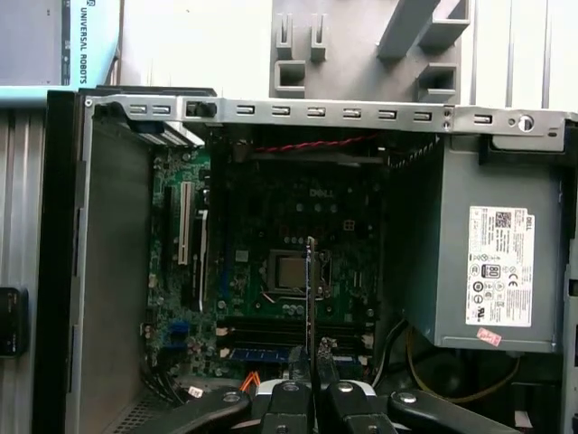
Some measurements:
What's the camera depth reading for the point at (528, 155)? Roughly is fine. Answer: 22 centimetres
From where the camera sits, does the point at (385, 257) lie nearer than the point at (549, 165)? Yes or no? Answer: no
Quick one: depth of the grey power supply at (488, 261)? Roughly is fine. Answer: 23 centimetres
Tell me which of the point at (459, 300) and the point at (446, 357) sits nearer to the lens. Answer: the point at (459, 300)
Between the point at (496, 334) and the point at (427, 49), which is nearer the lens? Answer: the point at (496, 334)
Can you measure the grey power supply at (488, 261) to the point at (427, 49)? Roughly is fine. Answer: 26 centimetres
